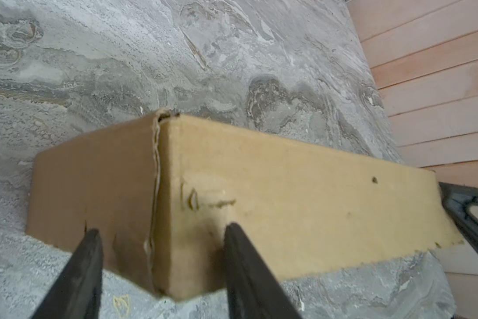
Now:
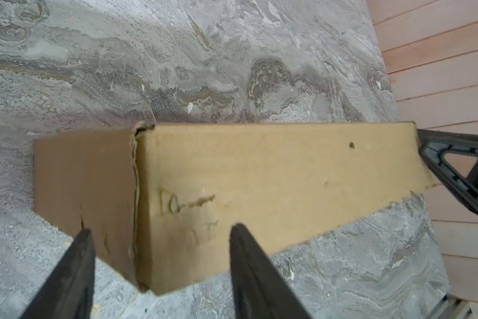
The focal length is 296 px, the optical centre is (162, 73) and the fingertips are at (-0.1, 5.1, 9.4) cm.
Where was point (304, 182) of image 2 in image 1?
[327, 208]
